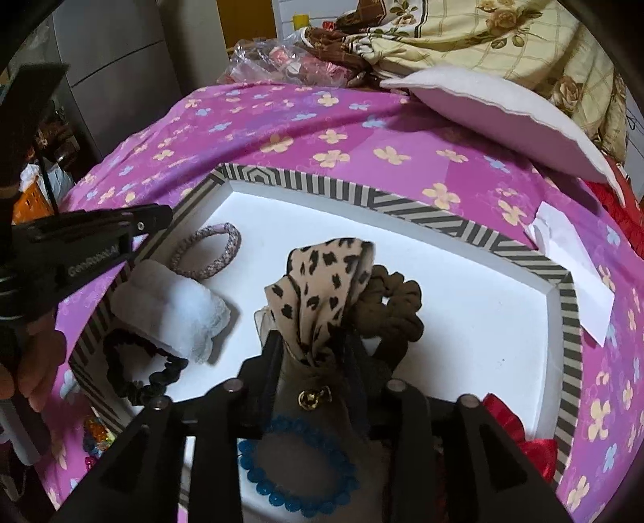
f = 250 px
I need the 3D location of the fluffy white scrunchie in the camera's coordinate frame (x right, y down, z forward). What is it in cm?
(-7.3, 2.4, 12.3)
Where in 3D space is the glossy gold metal bell, relative to the camera? Use the camera axes x right, y down, z forward and give the answer in cm.
(-0.1, 6.5, 11.8)
What would the coordinates of the leopard-print bow be in the camera's reference frame (x right, y down, z forward), in cm?
(0.5, 0.7, 11.6)
